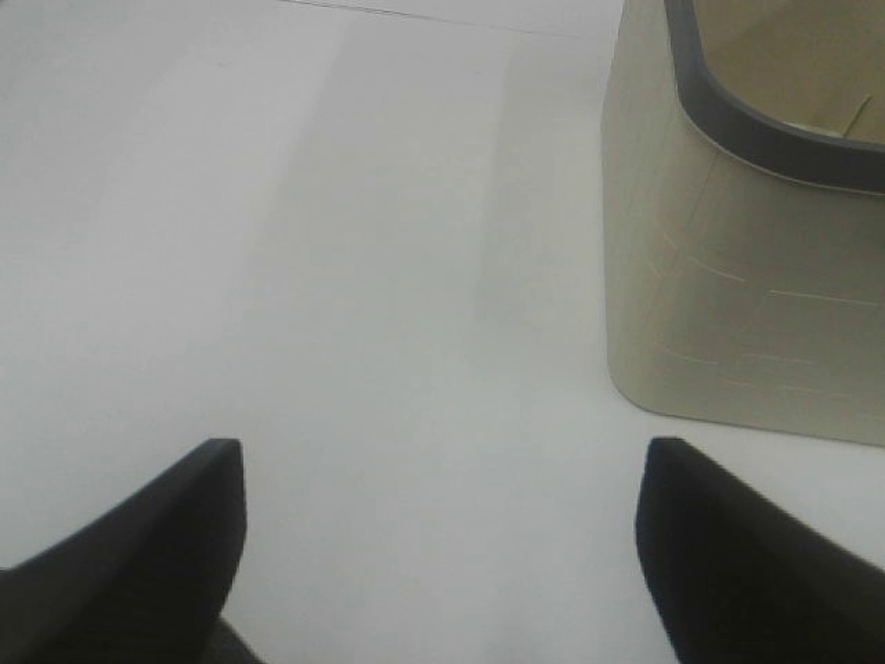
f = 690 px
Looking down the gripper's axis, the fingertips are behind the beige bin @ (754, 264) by 18.0 cm.
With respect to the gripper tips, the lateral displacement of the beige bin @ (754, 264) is 13.7 cm to the right.
